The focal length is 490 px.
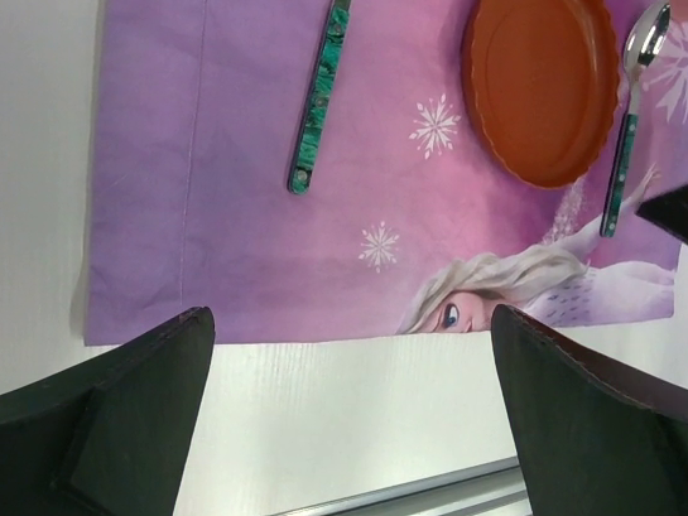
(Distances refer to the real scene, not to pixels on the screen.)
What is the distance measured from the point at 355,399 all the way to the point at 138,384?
27.9 centimetres

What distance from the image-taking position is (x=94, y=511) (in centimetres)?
8.2

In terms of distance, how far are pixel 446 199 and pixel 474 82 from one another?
0.08m

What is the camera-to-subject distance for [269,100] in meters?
0.29

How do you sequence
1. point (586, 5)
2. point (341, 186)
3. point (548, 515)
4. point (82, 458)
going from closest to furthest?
point (82, 458), point (548, 515), point (341, 186), point (586, 5)

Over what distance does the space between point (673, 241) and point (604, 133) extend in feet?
0.65

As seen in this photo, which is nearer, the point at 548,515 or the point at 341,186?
the point at 548,515

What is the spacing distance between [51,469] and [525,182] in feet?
1.17

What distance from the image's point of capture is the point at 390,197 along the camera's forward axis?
344 mm

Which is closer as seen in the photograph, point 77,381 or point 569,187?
point 77,381

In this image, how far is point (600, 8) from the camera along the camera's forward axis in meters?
0.39

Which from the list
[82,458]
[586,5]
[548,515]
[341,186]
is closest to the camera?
[82,458]

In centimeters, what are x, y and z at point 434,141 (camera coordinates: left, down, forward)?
(-6.5, -8.3, 35.1)

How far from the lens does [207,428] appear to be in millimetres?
311

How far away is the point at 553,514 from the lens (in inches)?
4.06

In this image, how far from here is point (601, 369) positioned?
93 mm

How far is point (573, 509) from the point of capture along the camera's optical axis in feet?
0.31

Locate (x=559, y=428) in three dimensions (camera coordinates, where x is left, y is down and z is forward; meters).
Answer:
(-0.044, 0.034, 0.099)

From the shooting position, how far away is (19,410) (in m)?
0.07

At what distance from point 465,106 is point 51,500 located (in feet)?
1.12

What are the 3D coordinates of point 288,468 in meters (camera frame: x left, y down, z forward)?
(0.039, 0.148, 0.346)

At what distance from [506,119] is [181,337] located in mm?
328

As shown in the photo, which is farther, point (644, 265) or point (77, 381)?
point (644, 265)
